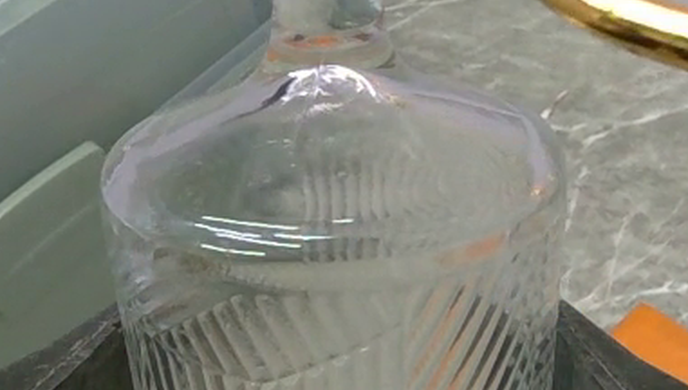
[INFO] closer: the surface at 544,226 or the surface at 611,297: the surface at 544,226
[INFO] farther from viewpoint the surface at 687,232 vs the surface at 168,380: the surface at 687,232
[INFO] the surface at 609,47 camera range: 58.4 centimeters
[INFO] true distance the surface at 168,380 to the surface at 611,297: 37.2 centimeters
